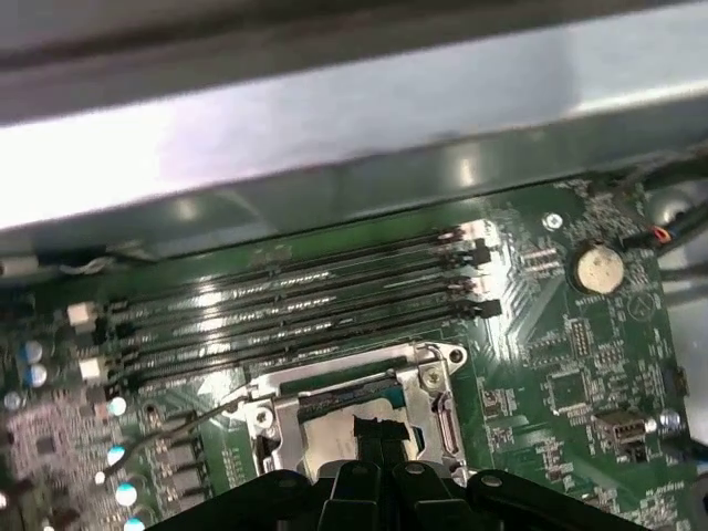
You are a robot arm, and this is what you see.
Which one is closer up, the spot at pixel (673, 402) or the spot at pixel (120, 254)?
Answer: the spot at pixel (120, 254)
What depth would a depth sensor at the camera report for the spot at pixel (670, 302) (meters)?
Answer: around 0.208 m
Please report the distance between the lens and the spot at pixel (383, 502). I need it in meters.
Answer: around 0.103 m
